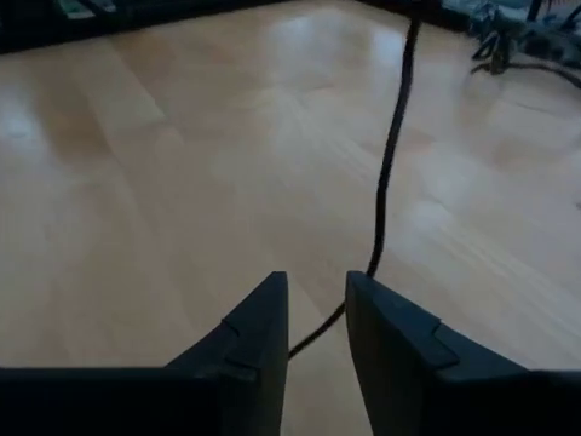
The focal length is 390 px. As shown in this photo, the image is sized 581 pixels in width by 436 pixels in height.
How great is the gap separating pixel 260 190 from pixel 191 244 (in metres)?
0.05

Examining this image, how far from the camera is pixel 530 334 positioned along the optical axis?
0.14 m

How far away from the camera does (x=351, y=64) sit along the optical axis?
333 millimetres

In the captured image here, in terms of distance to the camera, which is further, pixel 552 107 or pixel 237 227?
pixel 552 107

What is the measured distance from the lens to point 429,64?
12.94 inches

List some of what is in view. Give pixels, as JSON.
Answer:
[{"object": "thin black cable", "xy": [385, 170]}]

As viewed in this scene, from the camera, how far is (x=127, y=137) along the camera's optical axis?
24.9cm

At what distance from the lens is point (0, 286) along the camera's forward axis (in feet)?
0.52

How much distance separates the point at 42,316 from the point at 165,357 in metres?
0.05

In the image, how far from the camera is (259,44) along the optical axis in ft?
1.24

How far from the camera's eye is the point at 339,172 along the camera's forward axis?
0.21 metres

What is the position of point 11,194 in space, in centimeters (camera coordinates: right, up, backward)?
(-15.0, 1.3, -20.6)

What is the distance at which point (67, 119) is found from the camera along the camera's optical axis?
10.61 inches

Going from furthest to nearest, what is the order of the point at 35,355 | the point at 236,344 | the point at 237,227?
the point at 237,227, the point at 35,355, the point at 236,344

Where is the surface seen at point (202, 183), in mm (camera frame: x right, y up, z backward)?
(-47, 18, -210)

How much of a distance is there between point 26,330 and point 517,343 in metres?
0.18

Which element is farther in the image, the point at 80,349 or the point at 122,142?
the point at 122,142

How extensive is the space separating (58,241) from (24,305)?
36 millimetres
